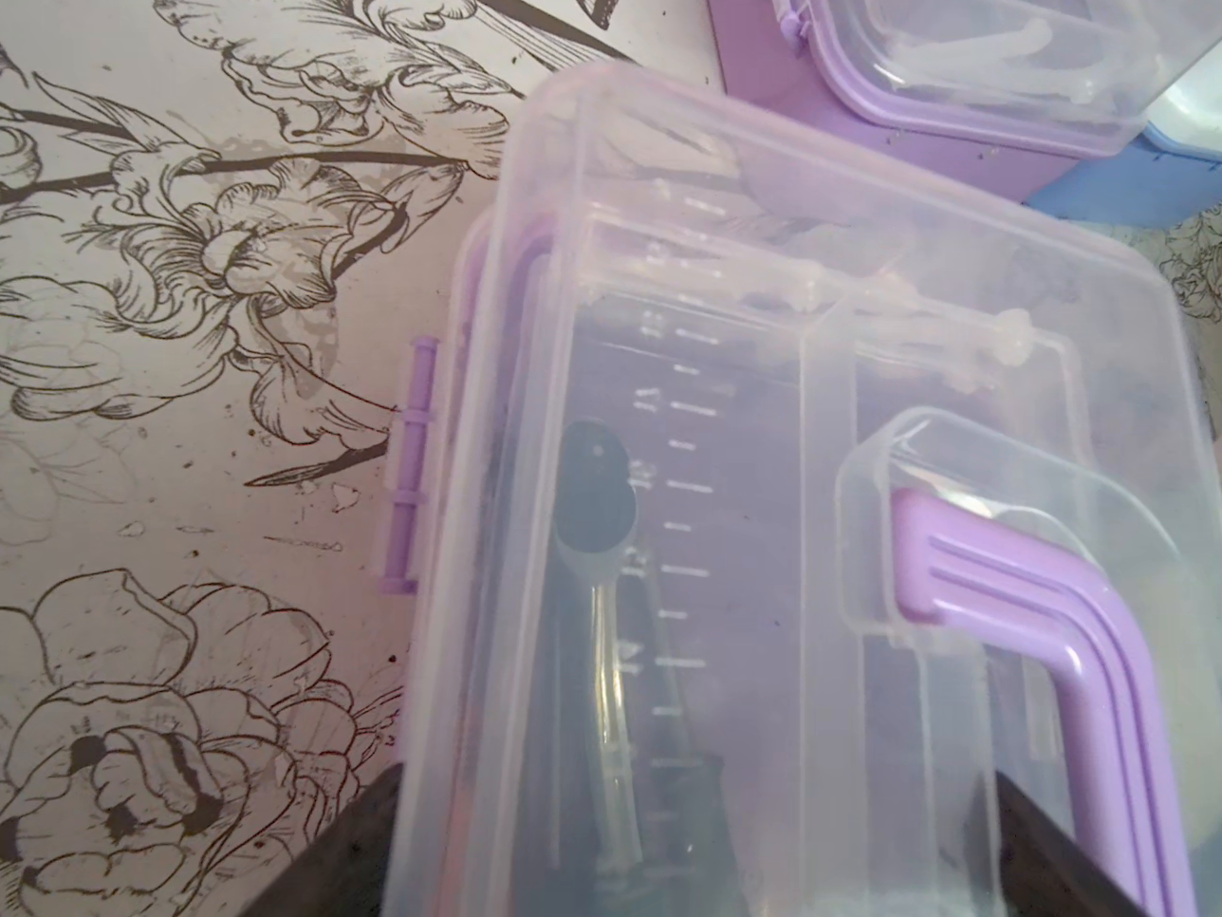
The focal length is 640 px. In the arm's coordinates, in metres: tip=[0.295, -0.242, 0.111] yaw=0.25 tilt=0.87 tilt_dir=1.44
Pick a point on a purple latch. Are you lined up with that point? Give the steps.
Purple latch: pixel (995, 584)
Spot straight below the gripper: (553, 742)
Offset right in the image: about 0.041 m
Offset up in the image: about 0.030 m
Image right, in the arm's axes = (cos(yaw), sin(yaw)) = (cos(0.25), sin(0.25)) = (0.969, 0.247)
Image up, in the arm's axes = (-sin(yaw), cos(yaw)) = (-0.247, 0.969)
Move = offset right * image right + offset up * image up = 0.041 * (0.969, 0.247) + 0.030 * (-0.247, 0.969) = (0.032, 0.039) m
Target = tip + move = (0.295, -0.242) + (0.032, 0.039) = (0.327, -0.203) m
Length of the move = sqrt(0.032^2 + 0.039^2) = 0.050 m
Lined up (within 0.02 m)? 0.050 >= 0.02, so no
